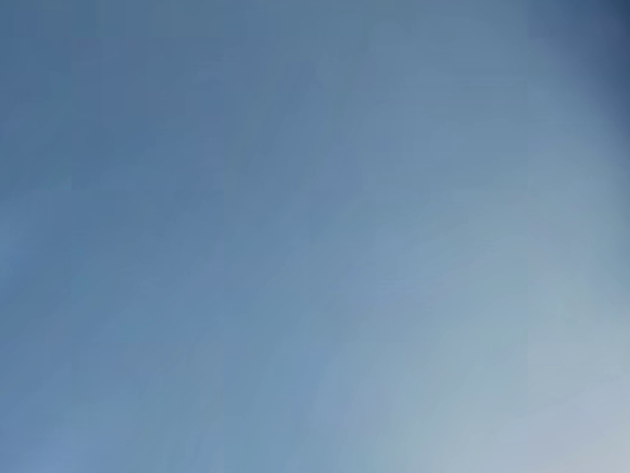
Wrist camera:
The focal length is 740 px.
How far is point 250,229 from me, looking through this camera? I need it in inches. Reply in plain English. Roughly 2.5 in from the viewpoint.
How much further from the camera does point 571,291 appear to be than point 386,15? I need it in inches. Reply in plain English. Just about 0.9 in.
Compute the depth of point 455,400 in camera coordinates. I need it in inches. Reply in plain English. 3.3 in from the camera.
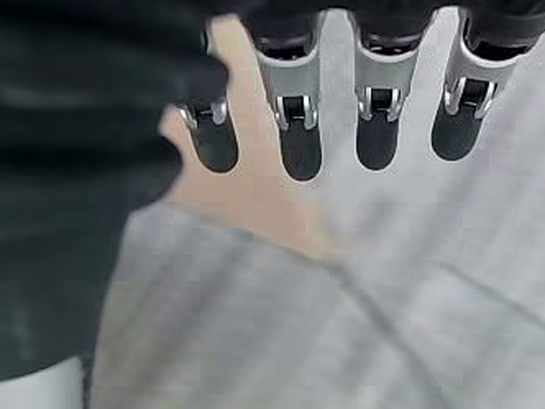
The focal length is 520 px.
How far is point 314,337 from me, looking through this camera? I need it in inches. Reply in plain English. Roughly 24.7 in from the viewpoint.
Compute the depth of point 473,406 in camera coordinates. I need it in inches. Reply in plain English. 23.1 in from the camera.
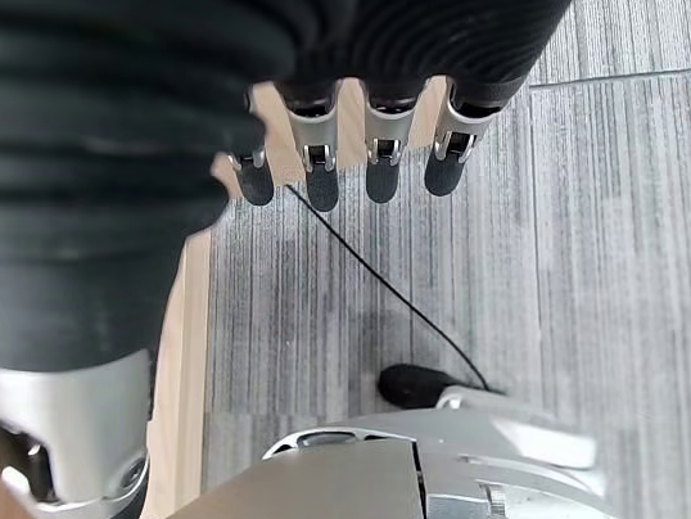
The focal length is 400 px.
How far is point 656,285 from me, looking through this camera? I need it in inches. Reply in plain English. Roughly 23.2 in from the viewpoint.
Compute the depth of point 520,148 in camera coordinates. I need it in inches. Reply in plain English. 25.4 in from the camera.
